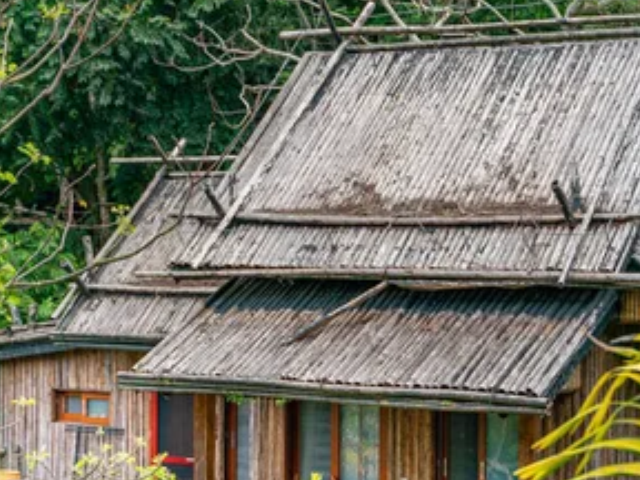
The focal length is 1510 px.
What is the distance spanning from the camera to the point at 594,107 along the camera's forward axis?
47.9 ft

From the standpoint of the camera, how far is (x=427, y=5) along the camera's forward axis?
2392 cm

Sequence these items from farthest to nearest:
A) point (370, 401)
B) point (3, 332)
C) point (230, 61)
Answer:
point (230, 61) → point (3, 332) → point (370, 401)

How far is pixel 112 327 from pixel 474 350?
5.51 metres

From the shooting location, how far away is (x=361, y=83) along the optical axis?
1633cm

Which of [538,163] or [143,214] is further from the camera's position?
[143,214]

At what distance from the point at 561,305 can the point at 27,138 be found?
1239 centimetres

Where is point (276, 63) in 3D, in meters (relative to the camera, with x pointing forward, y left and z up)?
(24.46, 0.68, 2.83)

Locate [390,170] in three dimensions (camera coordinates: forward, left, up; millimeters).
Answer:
(14961, -693, 693)

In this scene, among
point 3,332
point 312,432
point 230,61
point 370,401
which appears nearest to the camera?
point 370,401

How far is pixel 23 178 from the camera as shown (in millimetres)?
24562

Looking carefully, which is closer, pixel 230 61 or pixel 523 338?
pixel 523 338

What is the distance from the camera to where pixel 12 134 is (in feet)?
76.6

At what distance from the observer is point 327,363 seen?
13.2 m

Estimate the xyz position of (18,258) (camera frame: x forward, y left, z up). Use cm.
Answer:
(2172, 423, -28)

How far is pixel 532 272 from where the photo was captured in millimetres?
13071

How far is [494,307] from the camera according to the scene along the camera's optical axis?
43.9 feet

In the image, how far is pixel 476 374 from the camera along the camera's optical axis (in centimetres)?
1228

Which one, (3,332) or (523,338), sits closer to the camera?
(523,338)

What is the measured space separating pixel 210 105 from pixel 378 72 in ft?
27.2

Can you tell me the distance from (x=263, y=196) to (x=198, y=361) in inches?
86.6

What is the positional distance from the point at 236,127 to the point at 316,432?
1048 cm

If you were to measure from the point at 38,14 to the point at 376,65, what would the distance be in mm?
7449
